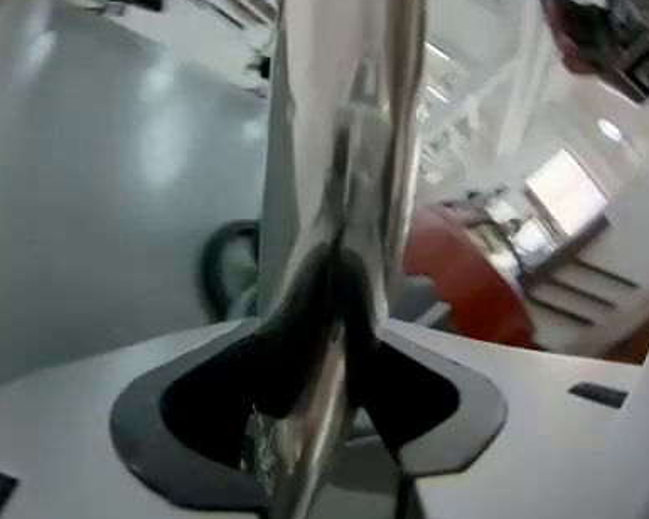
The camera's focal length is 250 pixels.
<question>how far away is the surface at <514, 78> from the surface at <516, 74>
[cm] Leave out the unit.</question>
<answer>13.1</answer>
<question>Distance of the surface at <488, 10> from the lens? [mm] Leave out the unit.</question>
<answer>1859</answer>
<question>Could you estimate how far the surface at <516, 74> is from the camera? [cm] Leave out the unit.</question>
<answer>243.8</answer>
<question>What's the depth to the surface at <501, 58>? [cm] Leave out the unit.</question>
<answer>213.3</answer>
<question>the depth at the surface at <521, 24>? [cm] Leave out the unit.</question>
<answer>157.5</answer>
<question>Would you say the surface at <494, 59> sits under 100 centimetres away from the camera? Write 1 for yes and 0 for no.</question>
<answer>0</answer>
